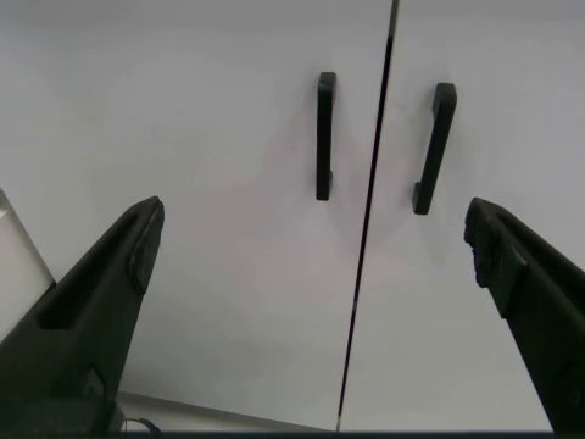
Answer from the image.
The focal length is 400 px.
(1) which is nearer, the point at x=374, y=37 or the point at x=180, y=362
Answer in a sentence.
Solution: Weighing the point at x=374, y=37 against the point at x=180, y=362 for camera distance, the nearer is the point at x=374, y=37.
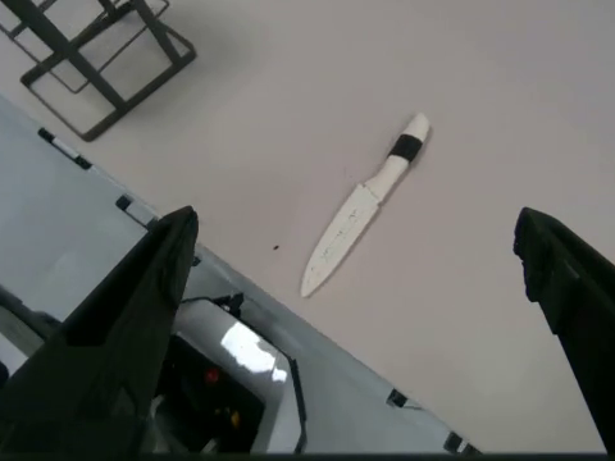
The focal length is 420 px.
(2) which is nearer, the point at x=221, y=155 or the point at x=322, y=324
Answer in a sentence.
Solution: Weighing the point at x=221, y=155 against the point at x=322, y=324 for camera distance, the nearer is the point at x=322, y=324.
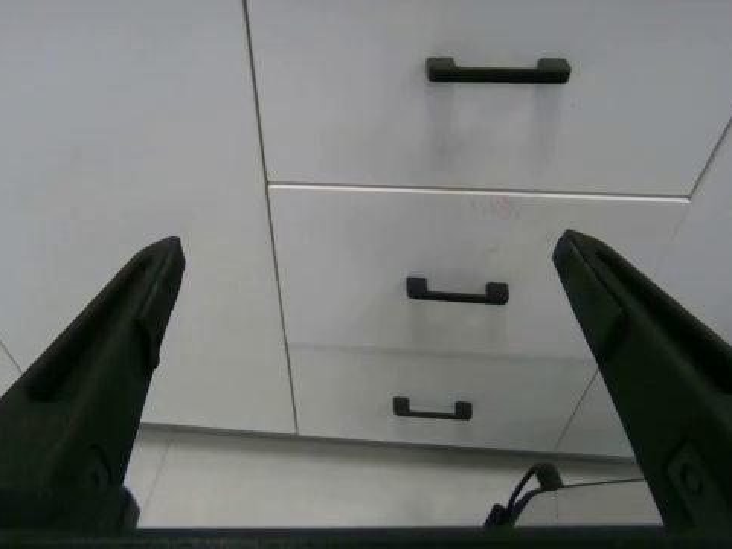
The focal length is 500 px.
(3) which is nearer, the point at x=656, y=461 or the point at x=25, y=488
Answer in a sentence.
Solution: Weighing the point at x=656, y=461 against the point at x=25, y=488 for camera distance, the nearer is the point at x=25, y=488.
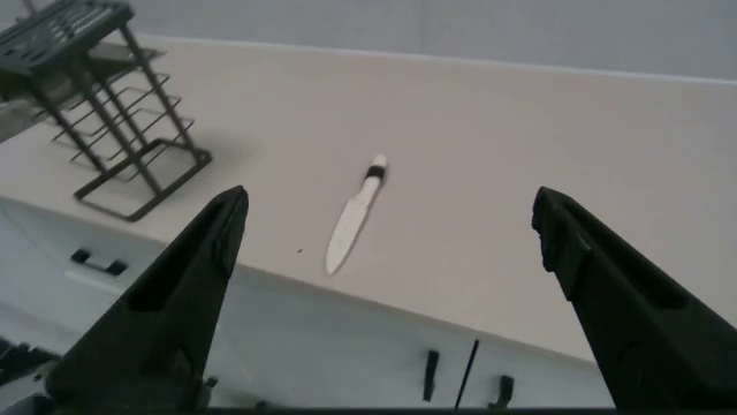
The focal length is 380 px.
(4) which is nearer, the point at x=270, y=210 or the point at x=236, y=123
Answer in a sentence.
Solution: Weighing the point at x=270, y=210 against the point at x=236, y=123 for camera distance, the nearer is the point at x=270, y=210.
